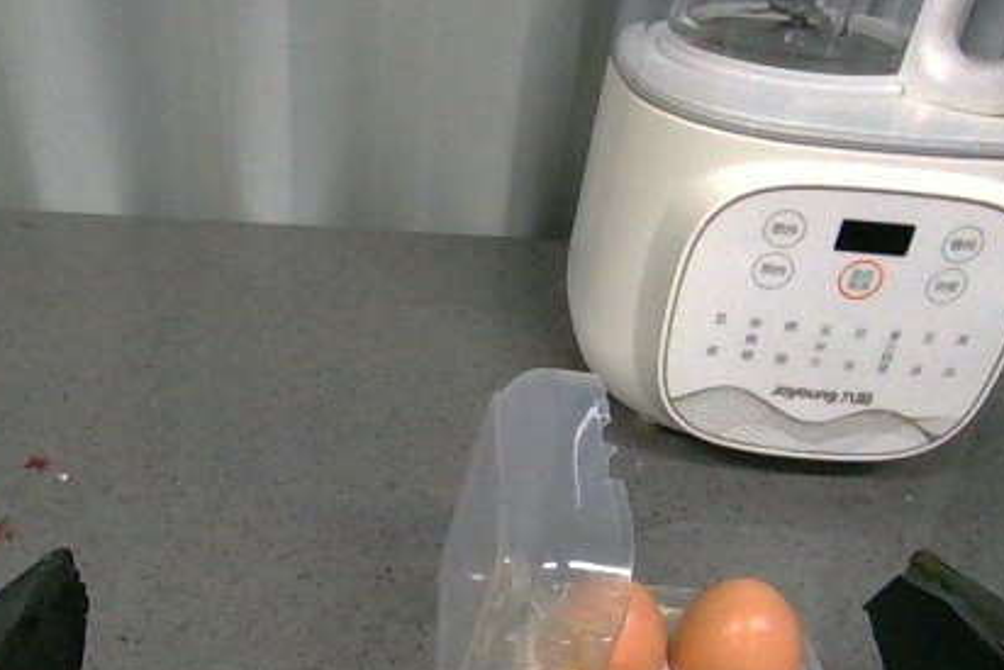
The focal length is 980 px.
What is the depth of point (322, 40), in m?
0.64
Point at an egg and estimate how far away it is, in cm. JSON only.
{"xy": [739, 641], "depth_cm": 31.6}
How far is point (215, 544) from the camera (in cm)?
41.7
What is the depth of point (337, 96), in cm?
66.1
